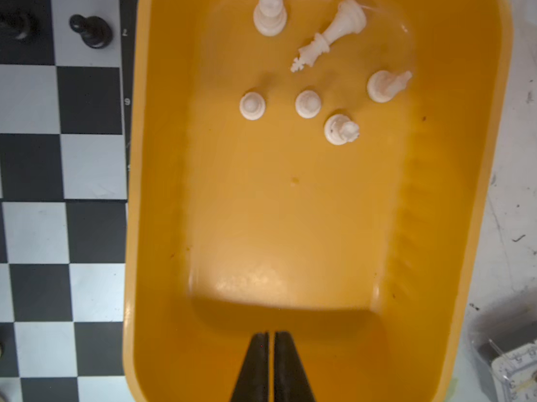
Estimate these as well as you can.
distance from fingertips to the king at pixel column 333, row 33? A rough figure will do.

Approximately 6 in.

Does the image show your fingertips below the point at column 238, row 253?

Yes.

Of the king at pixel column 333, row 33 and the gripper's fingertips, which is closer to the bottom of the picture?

The gripper's fingertips.

